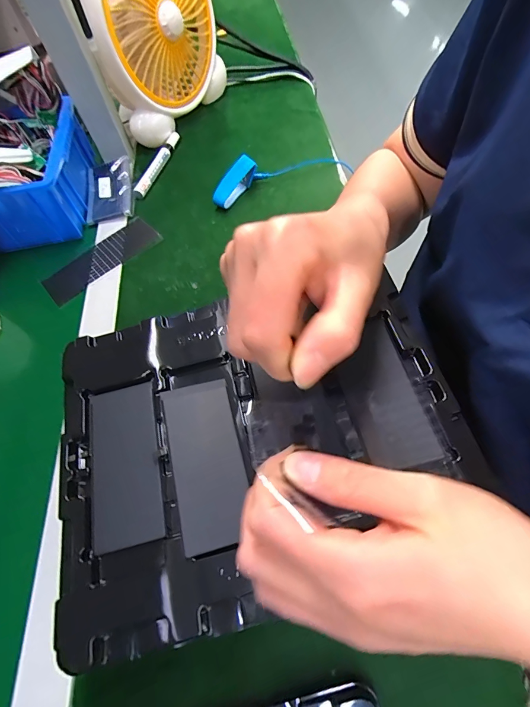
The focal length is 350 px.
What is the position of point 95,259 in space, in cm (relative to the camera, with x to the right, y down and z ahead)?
(-21.1, -11.6, 43.1)

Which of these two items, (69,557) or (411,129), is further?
(411,129)

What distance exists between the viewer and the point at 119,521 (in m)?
0.227

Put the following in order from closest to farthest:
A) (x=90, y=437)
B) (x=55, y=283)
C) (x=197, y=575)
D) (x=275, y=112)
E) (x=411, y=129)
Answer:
(x=197, y=575) → (x=90, y=437) → (x=411, y=129) → (x=55, y=283) → (x=275, y=112)

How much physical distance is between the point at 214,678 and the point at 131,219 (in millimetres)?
478

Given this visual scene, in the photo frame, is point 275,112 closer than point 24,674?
No

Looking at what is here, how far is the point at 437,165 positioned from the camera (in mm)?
296

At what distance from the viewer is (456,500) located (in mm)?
134

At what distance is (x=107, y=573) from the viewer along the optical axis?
21.2cm

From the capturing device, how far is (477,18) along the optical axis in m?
0.211

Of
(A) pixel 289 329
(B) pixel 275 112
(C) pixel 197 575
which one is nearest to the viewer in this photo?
(A) pixel 289 329

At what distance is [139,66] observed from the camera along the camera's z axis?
0.474 m

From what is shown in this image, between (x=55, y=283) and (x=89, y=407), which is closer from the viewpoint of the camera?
(x=89, y=407)

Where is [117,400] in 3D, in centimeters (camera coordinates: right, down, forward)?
(-11.2, 3.6, 26.5)

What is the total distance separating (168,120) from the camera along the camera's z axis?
0.530 meters

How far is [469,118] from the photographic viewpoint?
23.0cm

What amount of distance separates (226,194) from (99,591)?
42.0 centimetres

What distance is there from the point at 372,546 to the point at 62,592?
194 mm

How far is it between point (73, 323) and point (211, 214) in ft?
0.933

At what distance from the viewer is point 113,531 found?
0.735ft

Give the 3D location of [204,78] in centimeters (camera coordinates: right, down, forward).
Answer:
(-9.6, -43.8, 55.4)

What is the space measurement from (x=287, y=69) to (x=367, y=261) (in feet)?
2.010

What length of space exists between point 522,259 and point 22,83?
0.592 meters
